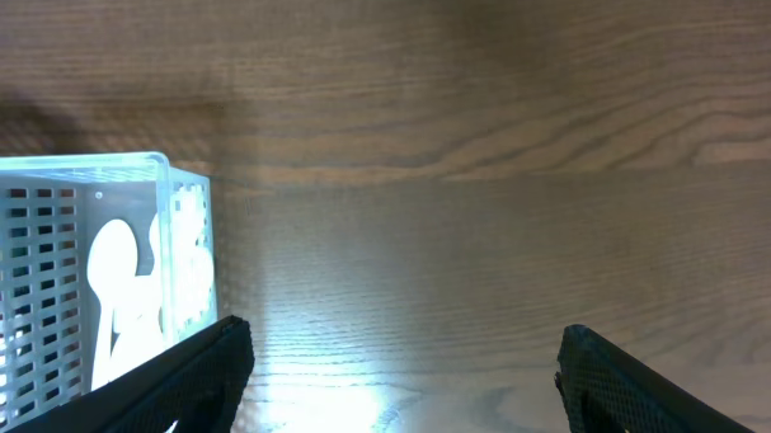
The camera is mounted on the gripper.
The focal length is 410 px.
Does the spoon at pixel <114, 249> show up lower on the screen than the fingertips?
no
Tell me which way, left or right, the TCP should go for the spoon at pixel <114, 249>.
left
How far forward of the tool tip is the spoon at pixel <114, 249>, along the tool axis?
approx. 21.3 centimetres
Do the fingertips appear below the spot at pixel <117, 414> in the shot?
no
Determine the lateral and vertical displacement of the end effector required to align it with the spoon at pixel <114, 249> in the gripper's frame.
left by 23.6 centimetres, down by 10.2 centimetres
